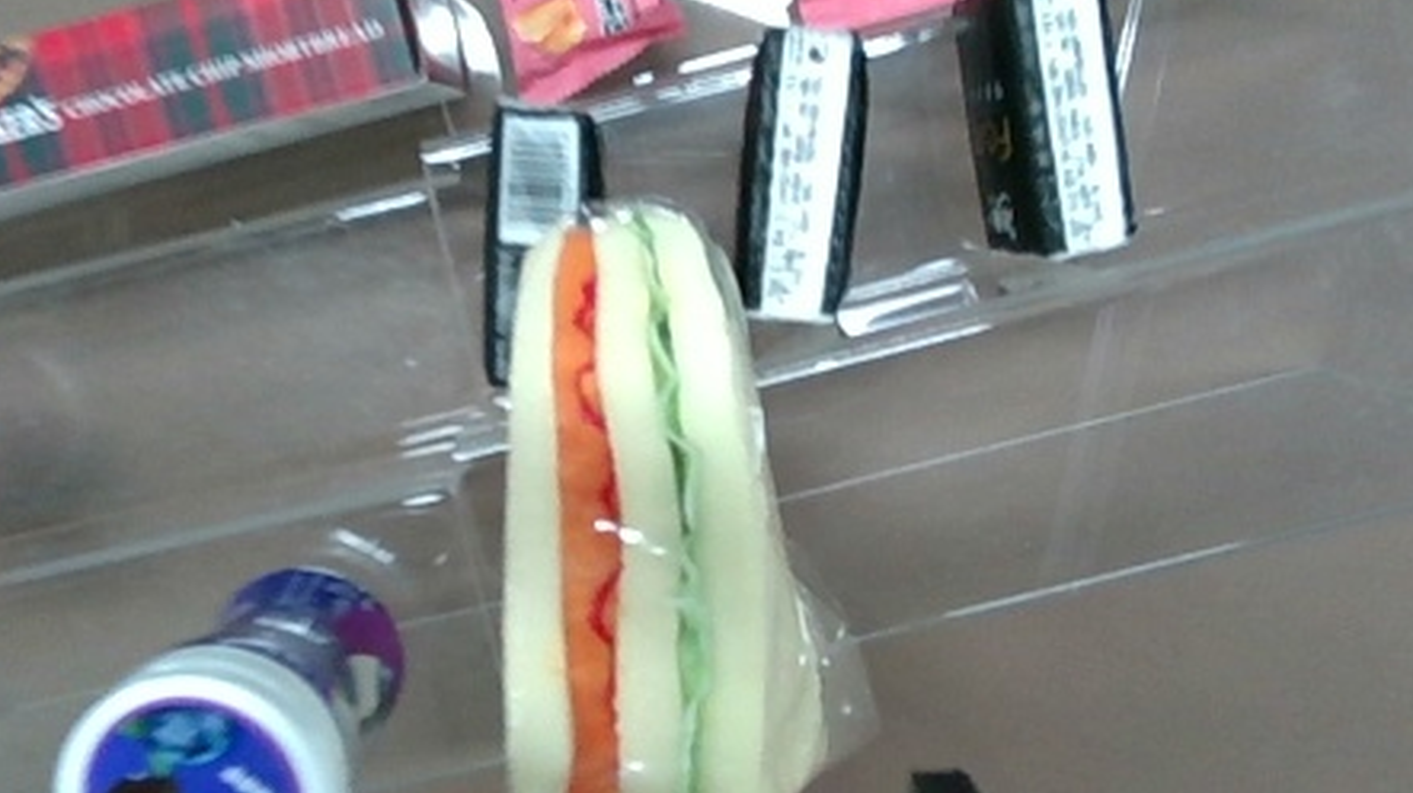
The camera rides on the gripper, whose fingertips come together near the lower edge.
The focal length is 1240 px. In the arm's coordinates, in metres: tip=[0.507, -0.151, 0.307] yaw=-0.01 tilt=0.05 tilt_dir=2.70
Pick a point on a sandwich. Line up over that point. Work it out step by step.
Sandwich: pixel (660, 657)
Going straight down, the gripper lands at: (609, 586)
Gap right in the image ≈ 0.010 m
Gap up in the image ≈ -0.011 m
Image right, in the arm's axes = (cos(yaw), sin(yaw)) = (cos(-0.01), sin(-0.01)) = (1.000, -0.010)
Image up, in the arm's axes = (-sin(yaw), cos(yaw)) = (0.010, 1.000)
Move = gap right × image right + gap up × image up = 0.010 × (1.000, -0.010) + (-0.011) × (0.010, 1.000) = (0.010, -0.011) m
New position = tip + move = (0.507, -0.151) + (0.010, -0.011) = (0.517, -0.162) m
Distance to move = √(0.010² + (-0.011)²) = 0.015 m
Lined up already (within 0.02 m)? 0.015 < 0.02, so yes
